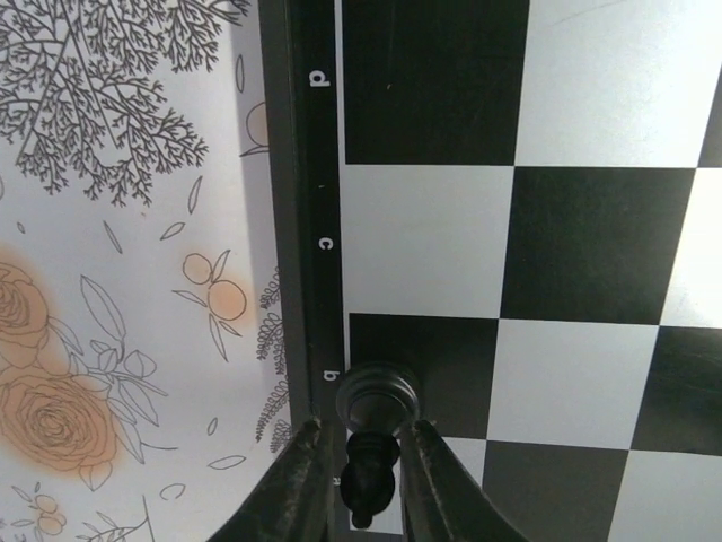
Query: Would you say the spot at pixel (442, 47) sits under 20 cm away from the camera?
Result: yep
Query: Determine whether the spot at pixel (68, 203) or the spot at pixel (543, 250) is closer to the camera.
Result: spot at pixel (543, 250)
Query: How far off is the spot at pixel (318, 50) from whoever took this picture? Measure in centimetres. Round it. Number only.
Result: 9
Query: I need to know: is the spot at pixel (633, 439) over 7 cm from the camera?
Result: yep
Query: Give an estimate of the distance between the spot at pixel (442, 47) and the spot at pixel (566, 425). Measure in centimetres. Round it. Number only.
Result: 8
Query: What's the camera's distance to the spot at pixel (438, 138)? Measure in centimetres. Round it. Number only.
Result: 9
